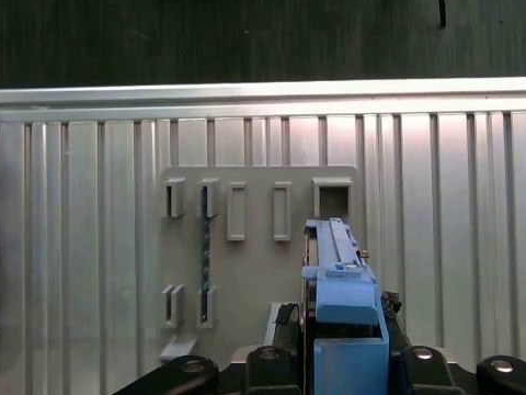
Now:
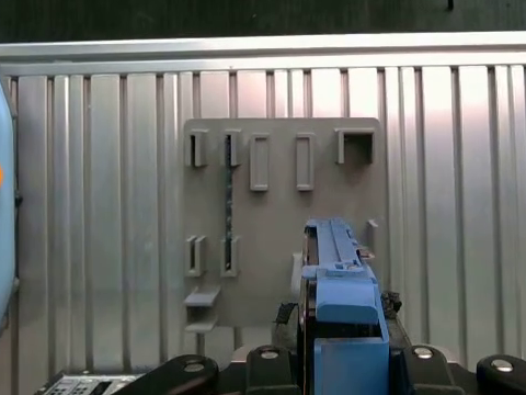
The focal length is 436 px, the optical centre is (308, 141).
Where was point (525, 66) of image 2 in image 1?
[504, 113]
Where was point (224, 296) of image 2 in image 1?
[200, 348]
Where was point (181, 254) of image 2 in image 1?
[158, 304]
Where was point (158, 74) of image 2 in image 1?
[136, 121]
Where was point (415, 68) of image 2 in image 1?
[394, 115]
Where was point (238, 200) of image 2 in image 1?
[215, 250]
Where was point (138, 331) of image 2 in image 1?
[116, 380]
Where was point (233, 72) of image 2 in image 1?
[211, 120]
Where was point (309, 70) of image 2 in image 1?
[287, 118]
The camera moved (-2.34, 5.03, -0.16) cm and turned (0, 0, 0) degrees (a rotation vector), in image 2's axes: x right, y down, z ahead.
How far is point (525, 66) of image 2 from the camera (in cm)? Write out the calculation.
Same point in image 1: (504, 113)
Lens distortion: small
Corrected for the turn = (504, 113) rotated by (0, 0, 0) degrees = (504, 113)
Disparity in y = 113 - 66 = 47 px
Pixels from centre = 113 - 141 = -28 px
Depth = (focal length × move down - pixels from centre × move ahead) / disparity = (436 × 5.03 - (-28) × (-0.16)) / 47 = (2193.08 - 4.48) / 47 = 2188.6 / 47 = 46.6 cm
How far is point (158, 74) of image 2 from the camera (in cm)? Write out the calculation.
Same point in image 1: (136, 121)
Lens distortion: small
Corrected for the turn = (136, 121) rotated by (0, 0, 0) degrees = (136, 121)
Disparity in y = 121 - 74 = 47 px
Pixels from centre = 121 - 141 = -20 px
Depth = (focal length × move down - pixels from centre × move ahead) / disparity = (436 × 5.03 - (-20) × (-0.16)) / 47 = (2193.08 - 3.2) / 47 = 2189.88 / 47 = 46.6 cm
